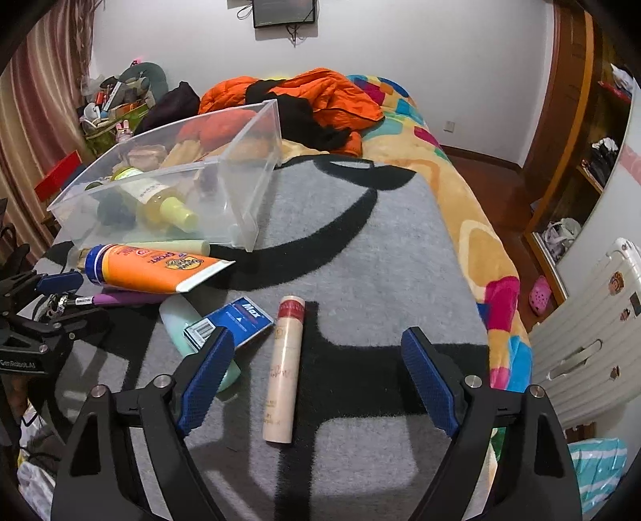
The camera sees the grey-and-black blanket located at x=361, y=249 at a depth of 175 millimetres.
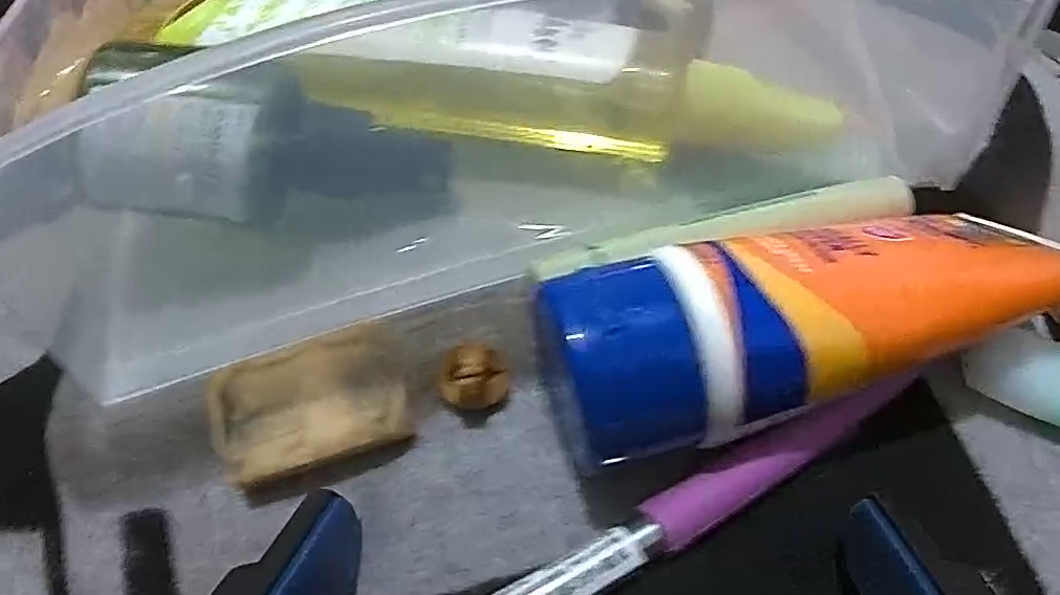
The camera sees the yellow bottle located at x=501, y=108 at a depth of 106 millimetres.
